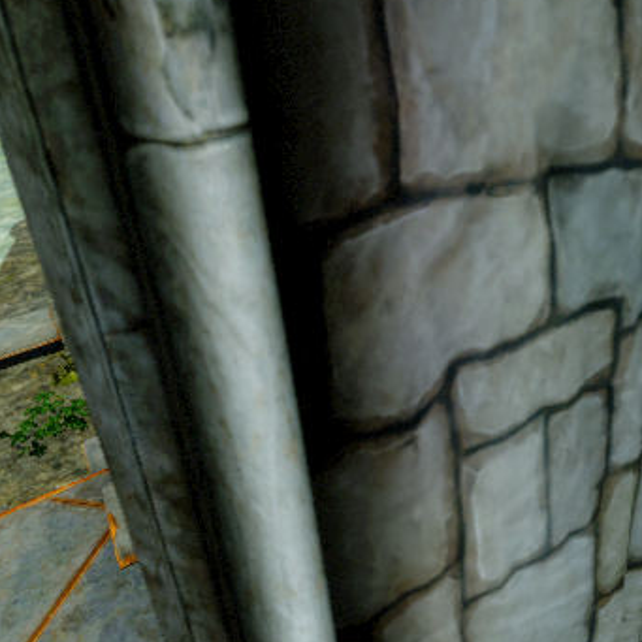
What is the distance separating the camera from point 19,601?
266 centimetres

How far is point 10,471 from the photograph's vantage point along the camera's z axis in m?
3.80

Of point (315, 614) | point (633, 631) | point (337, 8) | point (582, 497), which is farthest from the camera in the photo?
point (633, 631)

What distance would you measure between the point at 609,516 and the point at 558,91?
589 millimetres

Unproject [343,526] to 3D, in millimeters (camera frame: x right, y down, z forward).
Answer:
(19, 199, 616)

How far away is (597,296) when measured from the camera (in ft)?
2.30

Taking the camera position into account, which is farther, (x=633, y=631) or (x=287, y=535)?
(x=633, y=631)

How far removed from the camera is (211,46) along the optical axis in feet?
1.12

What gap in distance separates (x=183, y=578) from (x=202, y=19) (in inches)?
21.3

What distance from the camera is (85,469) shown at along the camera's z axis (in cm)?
374

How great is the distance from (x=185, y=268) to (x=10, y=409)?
15.3 ft

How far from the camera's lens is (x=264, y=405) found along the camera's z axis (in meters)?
0.46

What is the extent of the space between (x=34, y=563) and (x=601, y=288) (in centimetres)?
296

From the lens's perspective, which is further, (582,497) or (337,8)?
(582,497)

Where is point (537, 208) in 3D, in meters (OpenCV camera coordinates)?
(0.20, -0.11, 0.59)

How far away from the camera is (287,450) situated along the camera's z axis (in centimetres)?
48

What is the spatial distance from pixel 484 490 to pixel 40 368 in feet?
16.4

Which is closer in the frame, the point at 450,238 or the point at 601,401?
the point at 450,238

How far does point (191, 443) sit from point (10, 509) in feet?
11.8

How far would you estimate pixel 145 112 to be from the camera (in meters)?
0.39

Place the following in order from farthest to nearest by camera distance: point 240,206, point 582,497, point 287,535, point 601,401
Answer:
point 582,497 > point 601,401 > point 287,535 > point 240,206

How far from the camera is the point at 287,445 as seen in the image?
1.58 feet

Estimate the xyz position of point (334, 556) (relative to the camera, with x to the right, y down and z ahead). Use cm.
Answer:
(1, 23, 62)
